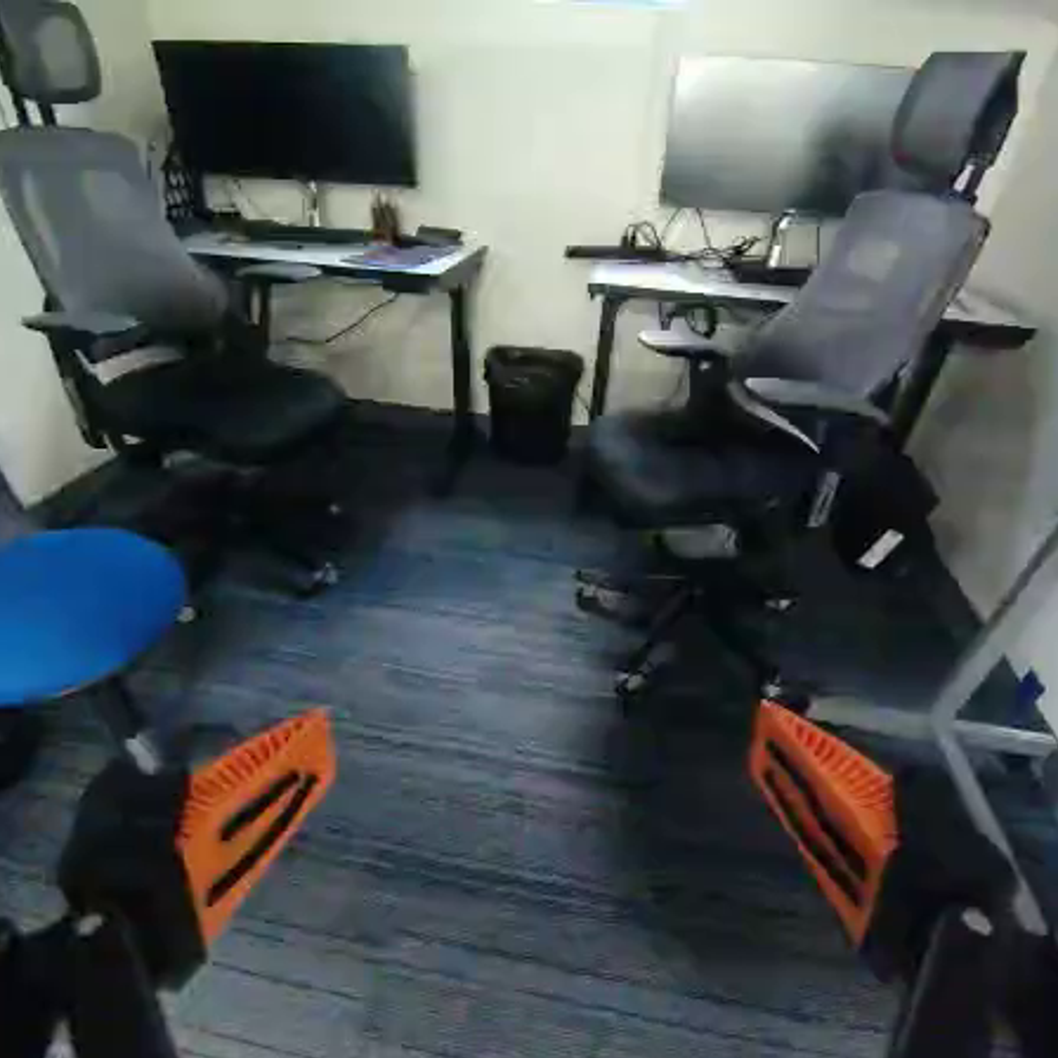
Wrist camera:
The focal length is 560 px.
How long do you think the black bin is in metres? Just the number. 0.44
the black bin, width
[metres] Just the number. 0.31
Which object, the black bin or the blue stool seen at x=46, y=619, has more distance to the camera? black bin
